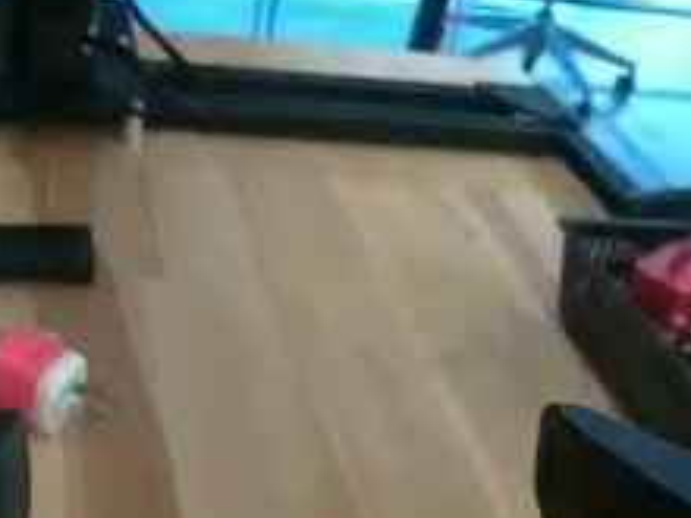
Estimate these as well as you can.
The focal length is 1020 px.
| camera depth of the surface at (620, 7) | 152 inches |
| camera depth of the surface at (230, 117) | 27 inches |
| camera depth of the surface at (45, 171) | 23 inches |
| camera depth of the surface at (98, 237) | 21 inches |
